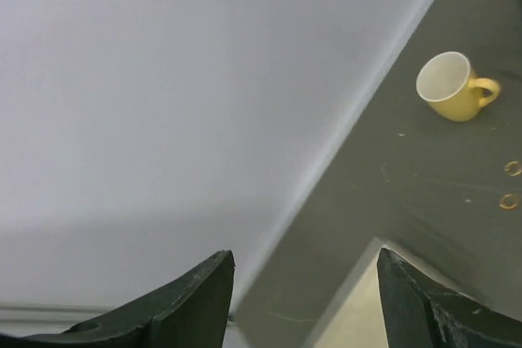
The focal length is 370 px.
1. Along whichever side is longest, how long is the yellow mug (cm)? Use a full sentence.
The actual length of the yellow mug is close to 11.6 centimetres.
